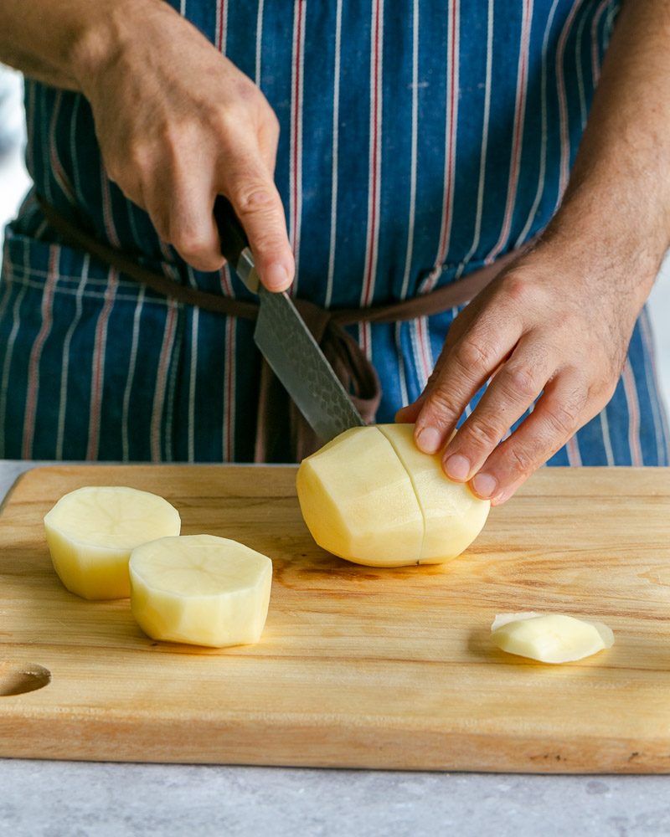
Question: which one is more distant the knife or the potato scrap
[A] the knife
[B] the potato scrap
Answer: [A] the knife

Question: How much farther off is the surface at (222, 18) than the peeled potato at (385, 500)?
[A] 3.0 cm
[B] 6.7 cm
[C] 1.4 cm
[D] 14.7 cm
Answer: [D] 14.7 cm

Question: How far is the surface at (421, 257) from where the picture was taken?
[A] 184.1 cm
[B] 94.7 cm
Answer: [B] 94.7 cm

Question: Give me the range from the camera to the surface at (181, 284).
[A] 275.1 cm
[B] 135.9 cm
[C] 95.5 cm
[D] 193.3 cm
Answer: [C] 95.5 cm

Question: how far between the peeled potato at (385, 500) and the potato scrap at (549, 636)
[A] 11.4 cm
[B] 22.0 cm
Answer: [A] 11.4 cm

Question: How far back from the lens is the surface at (118, 359)?
[A] 159.4 cm
[B] 97.5 cm
Answer: [B] 97.5 cm

Question: Estimate, in the real 3D scene, the distance from the knife at (288, 339) to the surface at (118, 359).
[A] 25.1 cm
[B] 57.2 cm
[C] 37.9 cm
[D] 16.6 cm
Answer: [D] 16.6 cm

